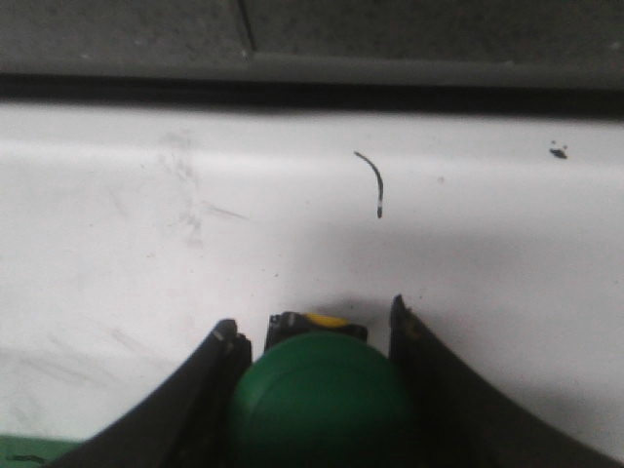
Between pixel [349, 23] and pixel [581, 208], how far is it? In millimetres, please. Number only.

123

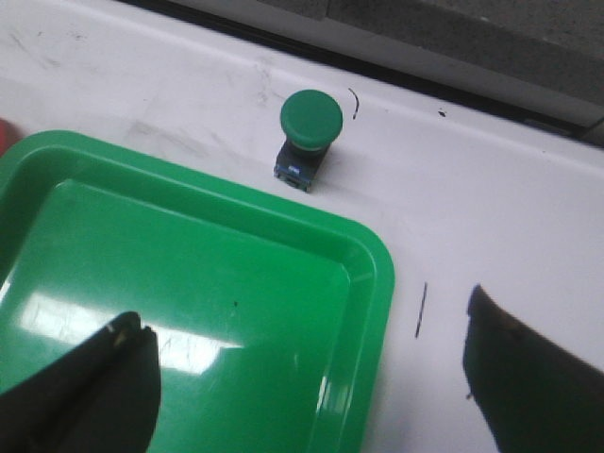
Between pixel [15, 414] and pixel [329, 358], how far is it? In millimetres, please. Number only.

249

